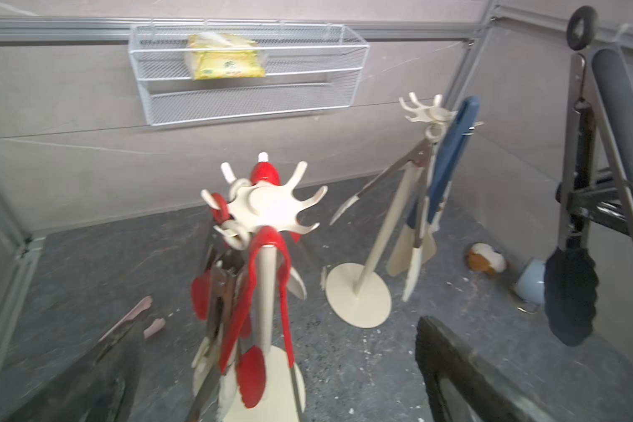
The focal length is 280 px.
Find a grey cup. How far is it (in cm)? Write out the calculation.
Pixel: (531, 285)
Edge pixels: (528, 302), (530, 261)
Apparent size = sqrt((530 - 528)^2 + (302 - 261)^2) = 41 px
True size: about 8.4 cm
Depth = focal length * true size / apparent size = 280 * 8.4 / 41 = 57.4 cm
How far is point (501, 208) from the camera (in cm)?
79.7
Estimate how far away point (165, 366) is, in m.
0.480
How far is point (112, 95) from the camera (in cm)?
58.0
